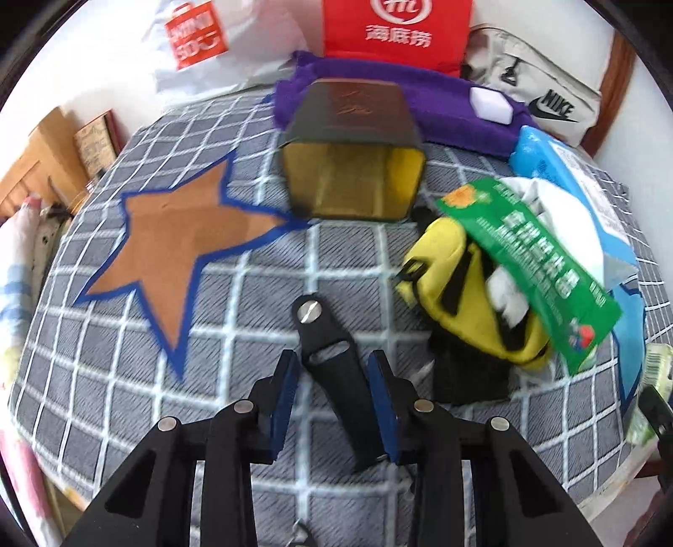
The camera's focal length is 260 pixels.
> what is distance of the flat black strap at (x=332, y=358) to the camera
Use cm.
Maybe 12.0 centimeters.
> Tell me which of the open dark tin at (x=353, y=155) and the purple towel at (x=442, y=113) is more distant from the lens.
The purple towel is further away.
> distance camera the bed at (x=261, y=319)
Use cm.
13.4 centimeters or so.
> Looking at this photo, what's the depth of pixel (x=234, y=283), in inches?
I'd say 5.6 inches.
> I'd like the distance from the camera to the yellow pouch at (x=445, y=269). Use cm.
I'd estimate 11.2 centimeters.
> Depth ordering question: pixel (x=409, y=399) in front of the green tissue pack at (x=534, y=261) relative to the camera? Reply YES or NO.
YES
